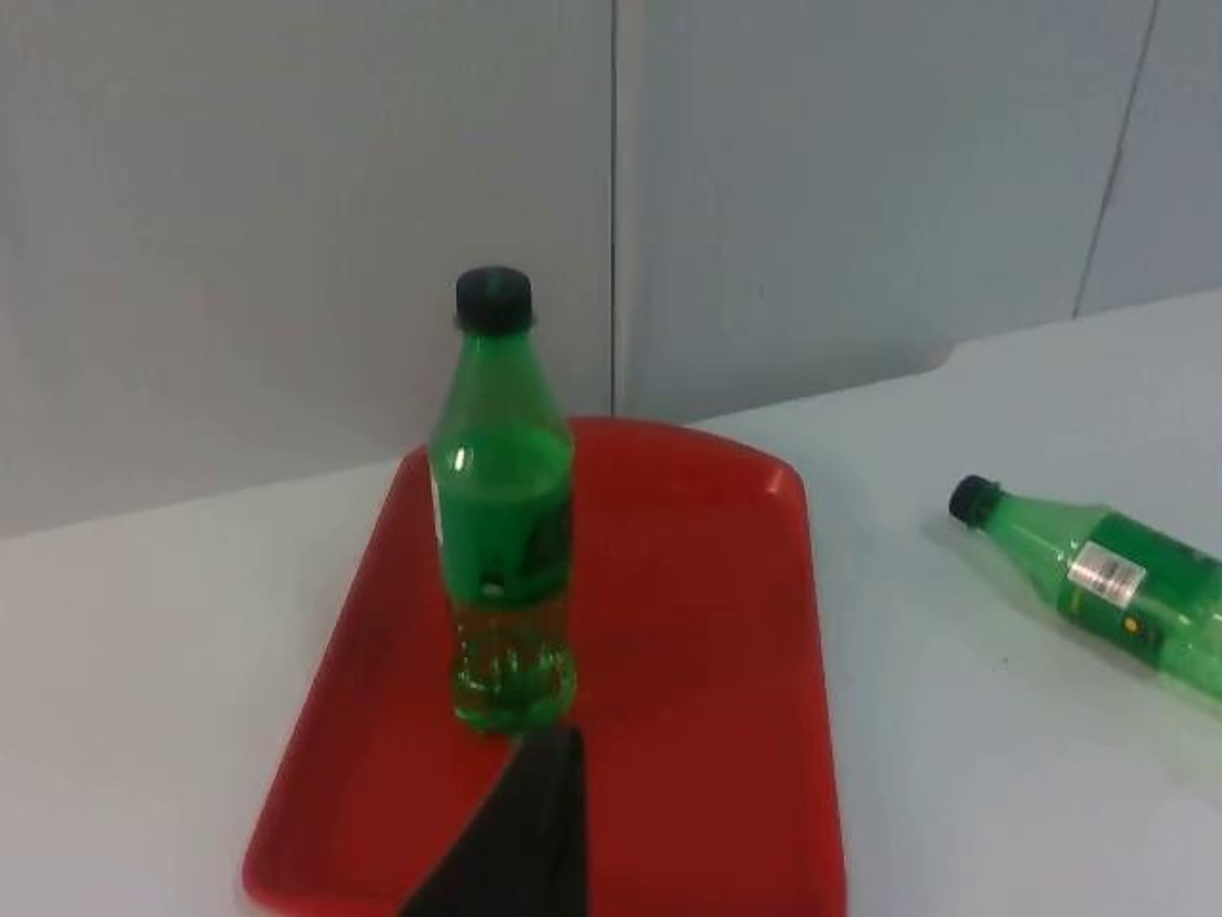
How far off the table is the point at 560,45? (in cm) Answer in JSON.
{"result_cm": 25.3}
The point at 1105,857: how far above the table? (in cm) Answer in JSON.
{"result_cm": 0.0}
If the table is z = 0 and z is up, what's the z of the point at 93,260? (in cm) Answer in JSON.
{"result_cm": 16.3}
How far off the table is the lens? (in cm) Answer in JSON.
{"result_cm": 44.1}
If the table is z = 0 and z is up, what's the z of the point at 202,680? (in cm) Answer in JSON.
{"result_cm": 0.0}
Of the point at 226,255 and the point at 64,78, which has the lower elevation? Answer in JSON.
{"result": "point at 226,255"}
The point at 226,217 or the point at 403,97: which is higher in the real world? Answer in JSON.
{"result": "point at 403,97"}
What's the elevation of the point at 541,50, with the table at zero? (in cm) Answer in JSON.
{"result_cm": 25.1}
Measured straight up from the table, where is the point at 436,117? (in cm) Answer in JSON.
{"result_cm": 22.1}
